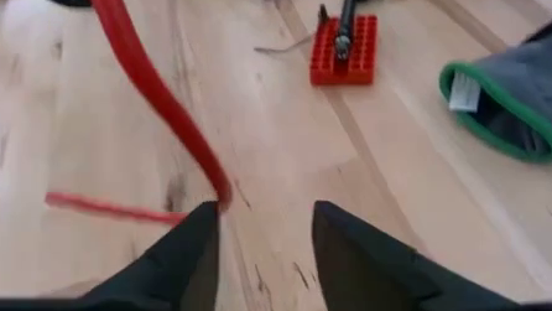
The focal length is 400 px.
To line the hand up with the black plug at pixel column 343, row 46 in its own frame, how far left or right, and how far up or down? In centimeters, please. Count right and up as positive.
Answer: (7.1, 2.7)
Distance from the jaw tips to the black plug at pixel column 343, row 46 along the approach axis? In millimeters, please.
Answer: 196
